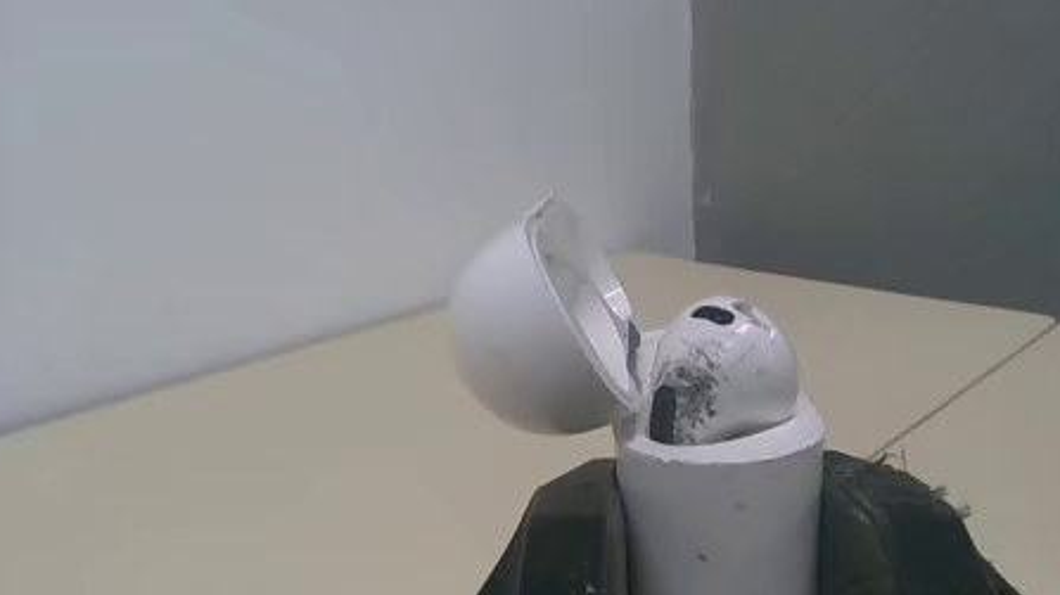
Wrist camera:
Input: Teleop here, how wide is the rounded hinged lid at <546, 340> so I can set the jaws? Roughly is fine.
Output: 17 millimeters
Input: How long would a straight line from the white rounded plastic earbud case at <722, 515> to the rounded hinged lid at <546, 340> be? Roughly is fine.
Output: 21 millimeters
